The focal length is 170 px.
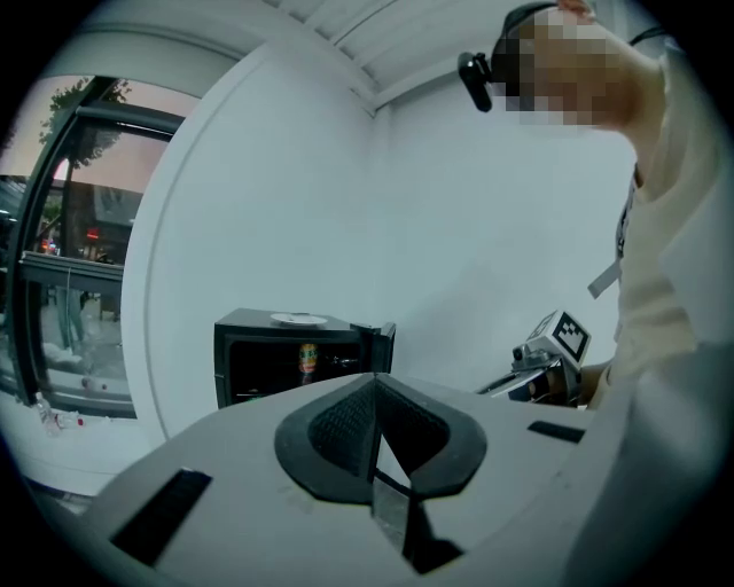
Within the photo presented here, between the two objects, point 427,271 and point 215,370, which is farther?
point 427,271

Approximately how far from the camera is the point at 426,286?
0.747 m

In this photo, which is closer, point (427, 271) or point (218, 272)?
point (218, 272)

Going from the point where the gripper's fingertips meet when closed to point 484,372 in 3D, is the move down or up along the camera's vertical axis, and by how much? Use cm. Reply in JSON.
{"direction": "down", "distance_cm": 26.0}

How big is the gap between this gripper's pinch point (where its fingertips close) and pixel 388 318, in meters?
0.736

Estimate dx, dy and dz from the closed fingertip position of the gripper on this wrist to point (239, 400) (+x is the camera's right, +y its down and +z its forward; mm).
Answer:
(-308, 199, 193)

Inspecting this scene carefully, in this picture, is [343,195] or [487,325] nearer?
[487,325]

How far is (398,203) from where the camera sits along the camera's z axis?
880mm

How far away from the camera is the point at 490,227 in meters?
0.609

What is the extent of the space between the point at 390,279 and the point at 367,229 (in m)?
0.348

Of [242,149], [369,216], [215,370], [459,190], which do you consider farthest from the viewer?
[369,216]

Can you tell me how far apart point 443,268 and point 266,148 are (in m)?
0.944

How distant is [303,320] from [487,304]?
65.1cm

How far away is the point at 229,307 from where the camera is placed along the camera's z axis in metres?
0.526

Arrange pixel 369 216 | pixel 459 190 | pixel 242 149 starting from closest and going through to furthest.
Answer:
pixel 242 149 → pixel 459 190 → pixel 369 216

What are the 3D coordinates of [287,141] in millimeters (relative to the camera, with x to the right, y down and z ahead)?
(-391, -712, 625)

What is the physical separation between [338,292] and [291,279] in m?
0.253

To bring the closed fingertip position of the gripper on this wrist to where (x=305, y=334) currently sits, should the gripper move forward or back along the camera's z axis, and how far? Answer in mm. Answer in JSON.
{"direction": "forward", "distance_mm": 287}

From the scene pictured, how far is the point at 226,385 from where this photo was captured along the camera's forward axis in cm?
26.8

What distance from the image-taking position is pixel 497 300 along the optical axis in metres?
0.572

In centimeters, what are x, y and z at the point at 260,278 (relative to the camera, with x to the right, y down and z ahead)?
(-42.0, -5.1, 60.6)

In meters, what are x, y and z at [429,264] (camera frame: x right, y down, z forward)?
(0.268, -0.120, 0.748)

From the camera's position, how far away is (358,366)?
1.491ft

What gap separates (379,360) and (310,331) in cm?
19.2

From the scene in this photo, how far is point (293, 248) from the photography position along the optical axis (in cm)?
69.5

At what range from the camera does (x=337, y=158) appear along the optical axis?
838mm

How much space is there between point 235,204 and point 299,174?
1.093 feet
